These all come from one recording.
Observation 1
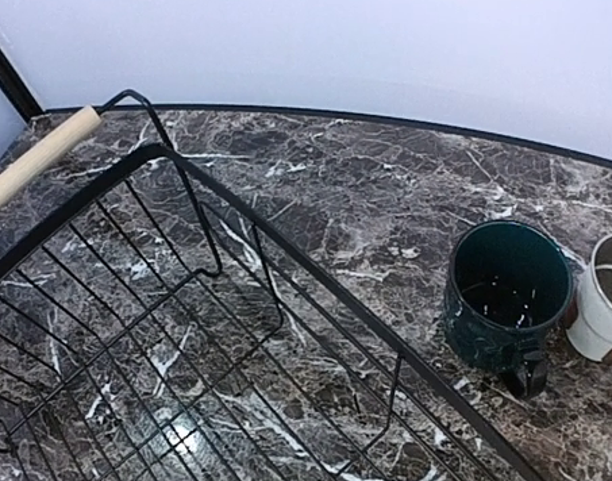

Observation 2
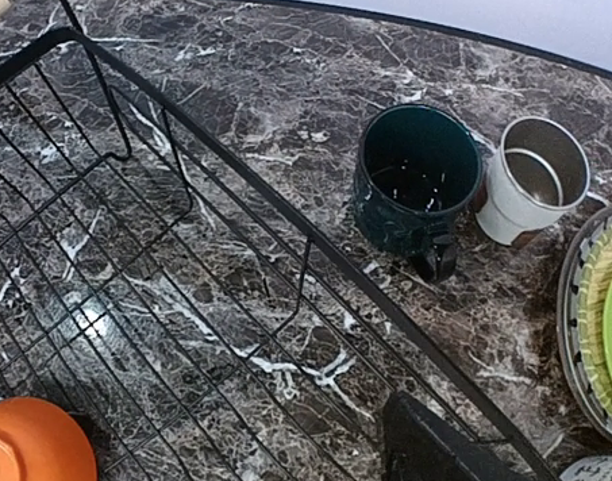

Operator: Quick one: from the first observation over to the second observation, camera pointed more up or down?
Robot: down
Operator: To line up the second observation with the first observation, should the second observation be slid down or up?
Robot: down
